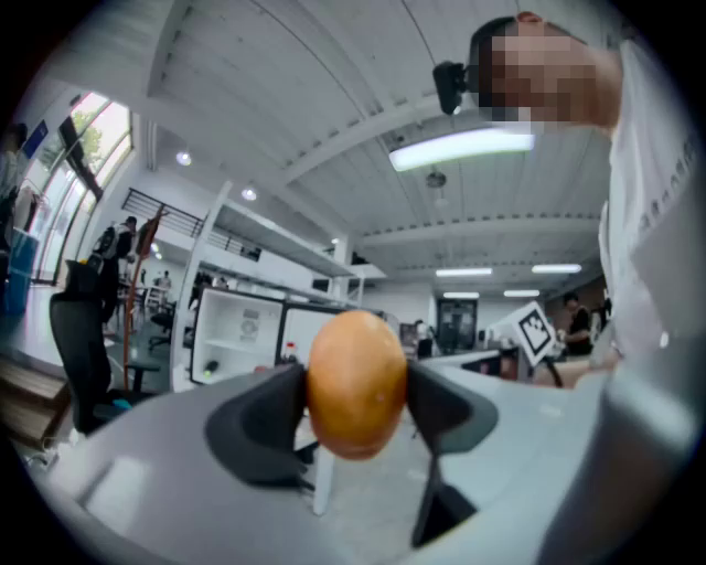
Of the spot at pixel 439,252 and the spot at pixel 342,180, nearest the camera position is the spot at pixel 342,180.
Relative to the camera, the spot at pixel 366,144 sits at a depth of 5ft.
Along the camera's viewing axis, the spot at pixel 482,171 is 4ft out.
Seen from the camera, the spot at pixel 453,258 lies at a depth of 12ft.
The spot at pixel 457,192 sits 6ft from the camera.
